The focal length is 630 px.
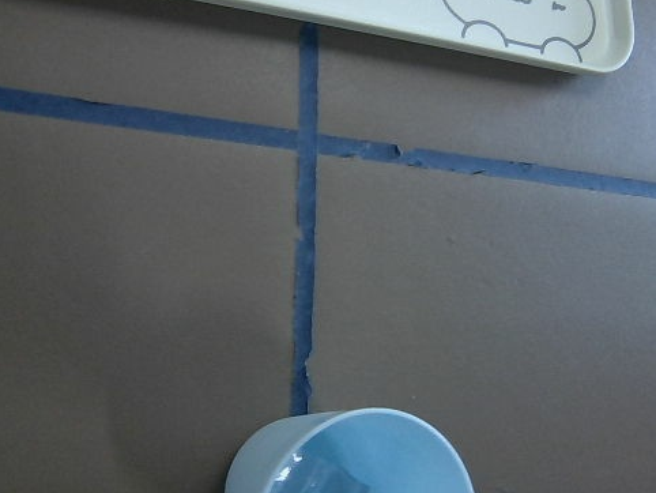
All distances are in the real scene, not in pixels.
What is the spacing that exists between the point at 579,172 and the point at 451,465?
0.701ft

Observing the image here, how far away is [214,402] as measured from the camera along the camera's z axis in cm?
26.4

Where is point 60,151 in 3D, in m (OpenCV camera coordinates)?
(-0.108, -0.038, 0.257)

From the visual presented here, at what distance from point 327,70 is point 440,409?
17.3 cm

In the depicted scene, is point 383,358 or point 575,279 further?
point 575,279

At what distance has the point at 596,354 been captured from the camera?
0.344m

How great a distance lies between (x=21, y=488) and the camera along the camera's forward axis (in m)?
0.234

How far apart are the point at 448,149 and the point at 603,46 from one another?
0.137 metres

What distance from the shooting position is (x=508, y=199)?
1.107 feet

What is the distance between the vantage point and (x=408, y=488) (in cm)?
23.5

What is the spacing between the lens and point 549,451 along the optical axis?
32.3cm

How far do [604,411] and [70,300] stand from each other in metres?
0.275

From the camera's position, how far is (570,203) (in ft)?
1.160

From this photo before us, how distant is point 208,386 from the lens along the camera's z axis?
26.4cm

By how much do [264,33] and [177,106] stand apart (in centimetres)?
5.7

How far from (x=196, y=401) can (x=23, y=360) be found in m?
0.067

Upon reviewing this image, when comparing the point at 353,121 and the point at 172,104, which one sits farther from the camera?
the point at 353,121

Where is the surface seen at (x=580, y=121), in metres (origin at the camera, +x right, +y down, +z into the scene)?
(0.148, -0.073, 0.366)

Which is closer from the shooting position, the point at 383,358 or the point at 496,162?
the point at 383,358

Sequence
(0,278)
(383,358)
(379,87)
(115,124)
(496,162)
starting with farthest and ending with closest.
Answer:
(496,162) → (379,87) → (383,358) → (115,124) → (0,278)

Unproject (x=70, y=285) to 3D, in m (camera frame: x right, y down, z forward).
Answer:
(-0.101, 0.015, 0.251)

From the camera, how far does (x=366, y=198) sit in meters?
0.305

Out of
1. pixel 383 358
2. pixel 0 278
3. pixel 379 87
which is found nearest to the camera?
pixel 0 278
